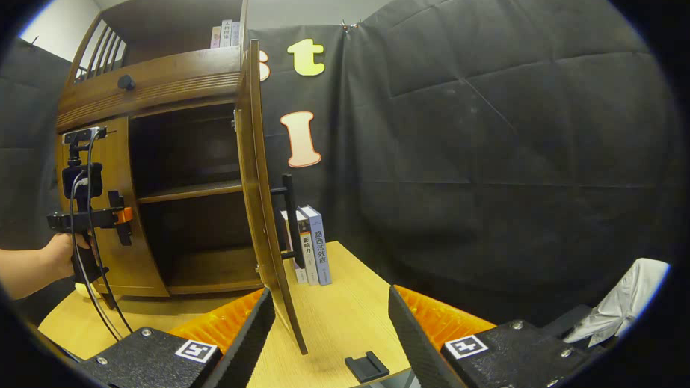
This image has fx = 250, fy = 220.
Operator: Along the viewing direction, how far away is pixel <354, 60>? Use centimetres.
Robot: 106.7 centimeters
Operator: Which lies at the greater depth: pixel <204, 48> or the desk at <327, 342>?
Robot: pixel <204, 48>
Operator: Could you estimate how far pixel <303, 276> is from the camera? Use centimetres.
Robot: 71.0 centimeters
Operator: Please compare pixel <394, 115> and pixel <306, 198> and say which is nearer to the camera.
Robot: pixel <394, 115>
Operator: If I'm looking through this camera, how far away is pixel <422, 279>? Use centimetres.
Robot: 77.8 centimeters
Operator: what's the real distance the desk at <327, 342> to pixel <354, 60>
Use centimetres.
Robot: 131.8 centimeters
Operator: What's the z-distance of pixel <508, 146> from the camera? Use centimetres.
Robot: 49.6 centimeters
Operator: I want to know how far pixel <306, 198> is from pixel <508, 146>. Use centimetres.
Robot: 96.2 centimeters
